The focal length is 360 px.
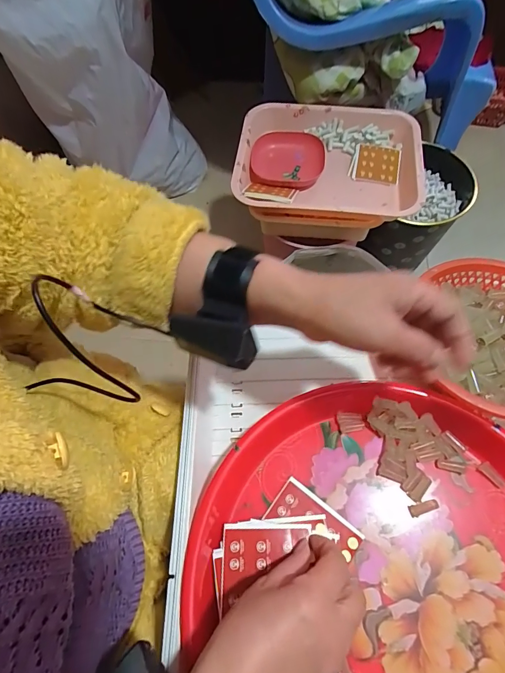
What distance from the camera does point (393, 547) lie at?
1.072 feet

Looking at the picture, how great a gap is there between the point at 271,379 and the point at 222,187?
3.001 feet

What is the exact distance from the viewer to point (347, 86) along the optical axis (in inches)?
27.90

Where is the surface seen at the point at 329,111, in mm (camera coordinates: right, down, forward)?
(149, -437, 680)

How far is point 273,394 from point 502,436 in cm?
22.0

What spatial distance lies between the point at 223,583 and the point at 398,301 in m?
0.27

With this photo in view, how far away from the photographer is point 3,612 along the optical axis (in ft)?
0.56

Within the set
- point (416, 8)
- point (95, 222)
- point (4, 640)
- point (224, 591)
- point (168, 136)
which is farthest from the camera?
point (168, 136)

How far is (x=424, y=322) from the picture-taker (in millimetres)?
258

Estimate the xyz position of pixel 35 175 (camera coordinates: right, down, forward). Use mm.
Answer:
(-148, -110, 245)

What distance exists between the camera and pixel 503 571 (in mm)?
314

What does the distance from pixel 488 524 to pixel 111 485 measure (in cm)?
33.3

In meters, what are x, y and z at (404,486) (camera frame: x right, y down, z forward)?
(0.144, 0.142, 0.345)

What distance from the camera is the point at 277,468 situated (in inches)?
14.29

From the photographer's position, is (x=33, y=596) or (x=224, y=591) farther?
(x=224, y=591)

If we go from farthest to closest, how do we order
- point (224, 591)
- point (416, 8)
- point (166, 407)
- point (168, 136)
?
point (168, 136) → point (416, 8) → point (166, 407) → point (224, 591)

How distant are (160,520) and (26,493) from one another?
190 mm

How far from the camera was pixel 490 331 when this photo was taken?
36.2cm

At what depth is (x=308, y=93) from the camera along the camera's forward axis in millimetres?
736

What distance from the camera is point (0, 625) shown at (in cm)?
17.1

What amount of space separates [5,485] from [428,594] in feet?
1.09

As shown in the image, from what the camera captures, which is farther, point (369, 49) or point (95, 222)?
point (369, 49)

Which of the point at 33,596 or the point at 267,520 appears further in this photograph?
the point at 267,520
